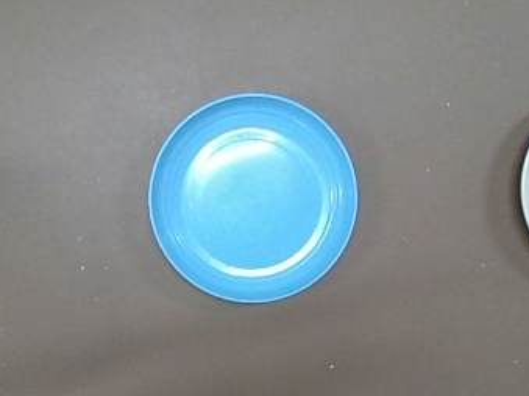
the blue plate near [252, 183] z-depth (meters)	0.586
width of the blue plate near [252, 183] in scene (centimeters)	19.7
